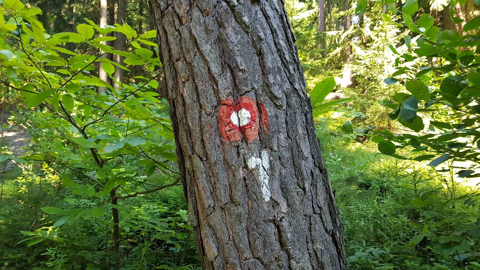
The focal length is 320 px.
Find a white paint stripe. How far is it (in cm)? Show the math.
Position in the image: (262, 172)
Edge pixels: (261, 149), (267, 201)
Size in the image = √((267 − 261)² + (201 − 149)²) = 52 px
Physical size ≈ 10.4 cm
Distance from the camera = focal length × physical size ÷ size in the image = 320 × 10.4 ÷ 52 = 64.0 cm
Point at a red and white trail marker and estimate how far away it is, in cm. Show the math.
Position in the image: (241, 119)
Edge pixels: (220, 120), (268, 118)
Size in the image = √((268 − 220)² + (120 − 118)²) = 48 px
Physical size ≈ 9.9 cm
Distance from the camera = focal length × physical size ÷ size in the image = 320 × 9.9 ÷ 48 = 66.0 cm
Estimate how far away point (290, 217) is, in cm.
64.3
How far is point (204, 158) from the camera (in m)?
0.673
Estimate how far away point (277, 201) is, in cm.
64.2
